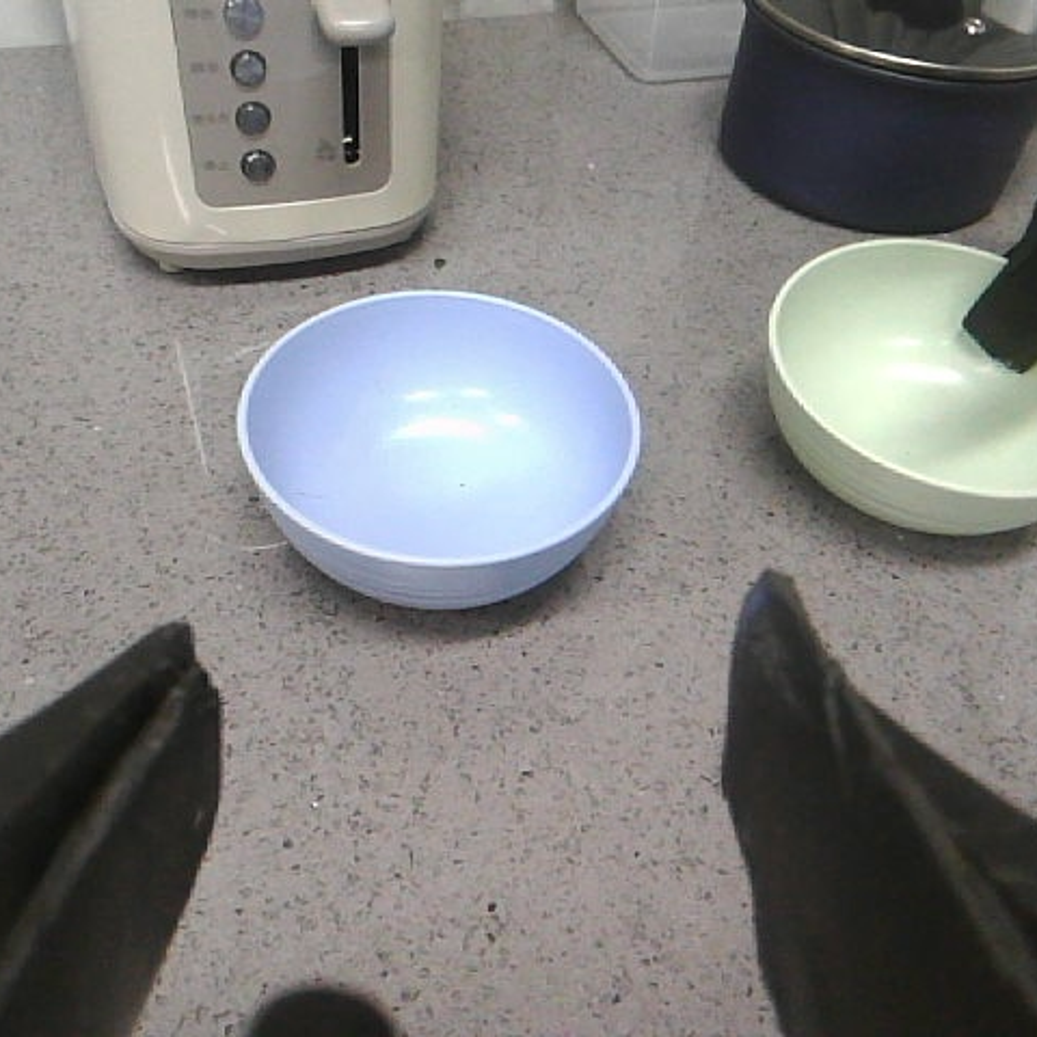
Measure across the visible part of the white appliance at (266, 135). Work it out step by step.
Actual span ≈ 14.5 cm
Edges: (89, 135), (435, 135)
Span in pixels = 435 − 89 = 346 px
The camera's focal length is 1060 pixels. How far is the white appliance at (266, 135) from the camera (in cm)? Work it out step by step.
Depth = focal length × actual span ÷ span in pixels = 1060 × 14.5 ÷ 346 = 44.4 cm
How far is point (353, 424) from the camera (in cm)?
39.8
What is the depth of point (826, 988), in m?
0.090
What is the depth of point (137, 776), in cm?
8.9
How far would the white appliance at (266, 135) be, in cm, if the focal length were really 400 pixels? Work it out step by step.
Depth = focal length × actual span ÷ span in pixels = 400 × 14.5 ÷ 346 = 16.8 cm
